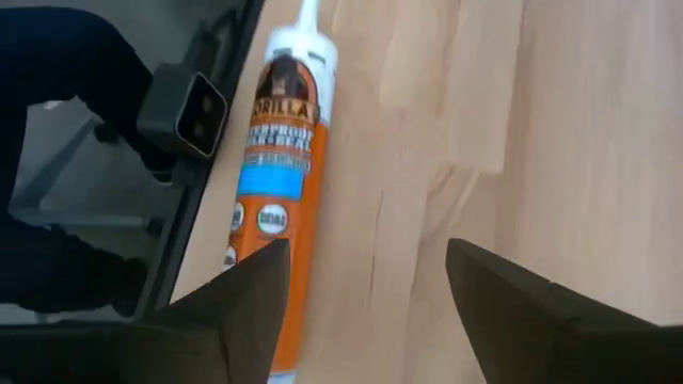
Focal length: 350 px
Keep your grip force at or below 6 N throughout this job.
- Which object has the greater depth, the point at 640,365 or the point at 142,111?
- The point at 142,111
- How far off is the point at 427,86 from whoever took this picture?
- About 24.9 cm
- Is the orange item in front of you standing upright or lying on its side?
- Lying on its side
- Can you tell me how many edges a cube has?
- Twelve edges
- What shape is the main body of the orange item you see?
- It is a long, narrow cylinder.
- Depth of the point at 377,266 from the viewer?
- About 22.3 cm
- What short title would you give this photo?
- Gorilla tube on a wooden tabletop
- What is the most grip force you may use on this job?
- You may use at most 6 N of grip force.
